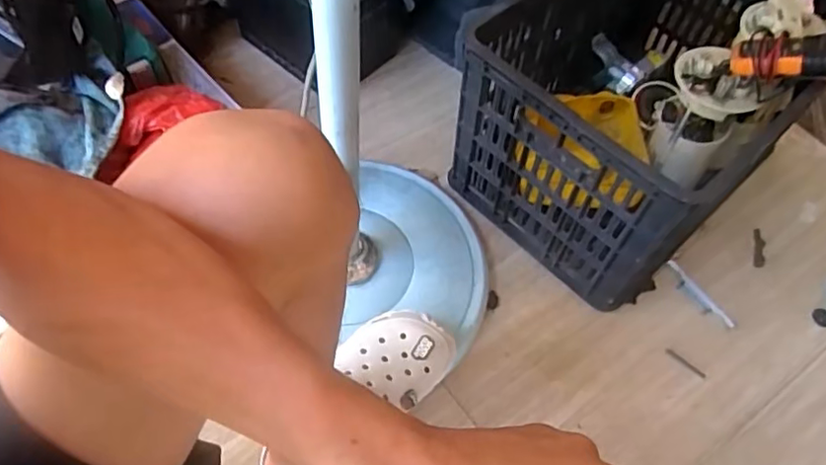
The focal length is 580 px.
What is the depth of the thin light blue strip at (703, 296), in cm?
84.8
